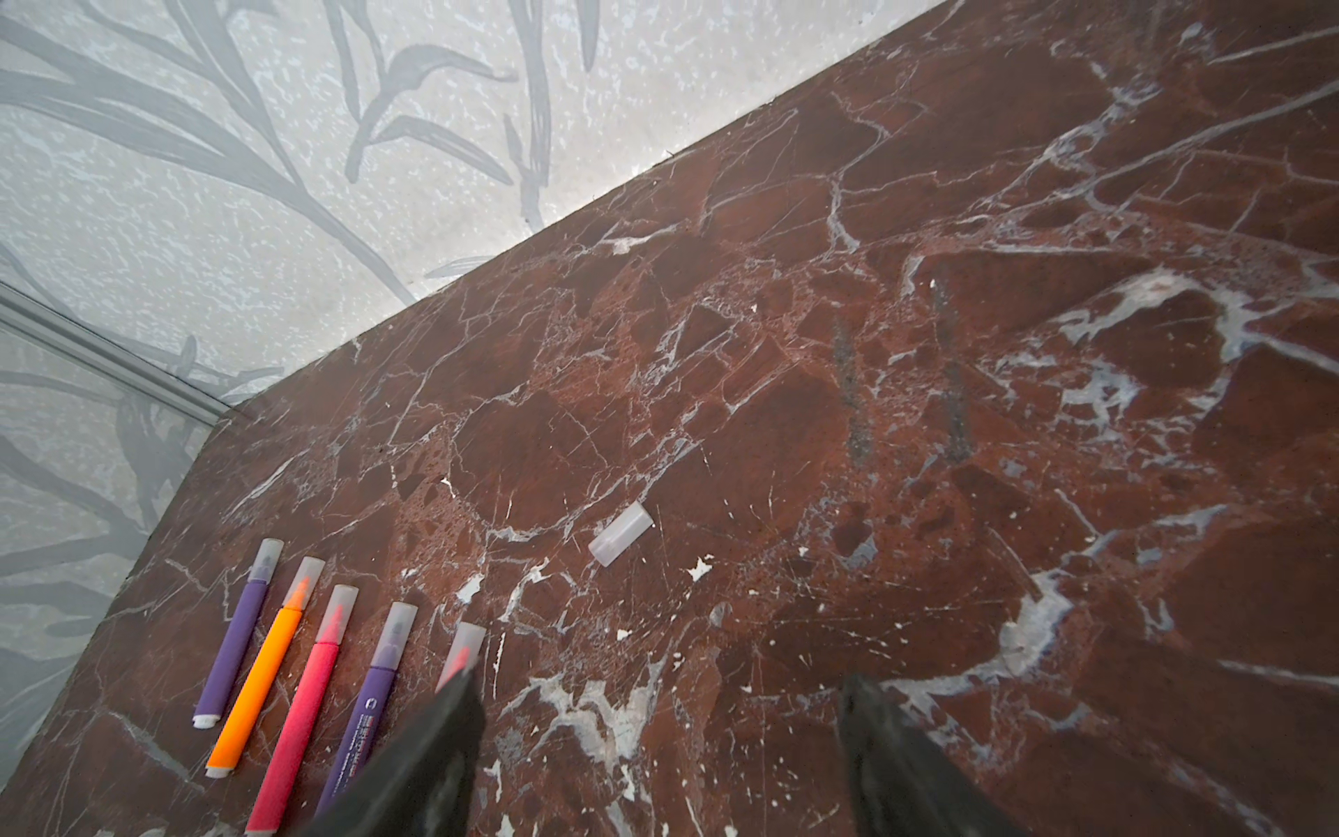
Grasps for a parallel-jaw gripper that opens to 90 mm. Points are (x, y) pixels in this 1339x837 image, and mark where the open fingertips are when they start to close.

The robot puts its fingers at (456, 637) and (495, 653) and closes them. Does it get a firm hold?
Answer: Yes

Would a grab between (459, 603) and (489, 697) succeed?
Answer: Yes

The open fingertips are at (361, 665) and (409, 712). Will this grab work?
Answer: Yes

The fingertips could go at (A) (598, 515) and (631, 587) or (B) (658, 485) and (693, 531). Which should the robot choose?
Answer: A

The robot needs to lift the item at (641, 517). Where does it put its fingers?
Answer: [[611, 516], [642, 559]]

